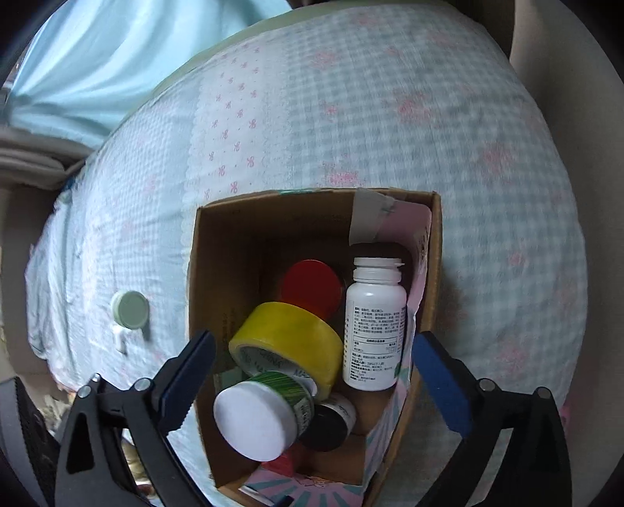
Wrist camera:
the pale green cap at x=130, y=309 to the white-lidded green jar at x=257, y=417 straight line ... 12.4 inches
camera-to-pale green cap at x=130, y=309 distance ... 12.4 inches
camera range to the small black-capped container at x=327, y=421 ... 7.2 inches
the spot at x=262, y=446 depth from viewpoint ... 5.8 inches
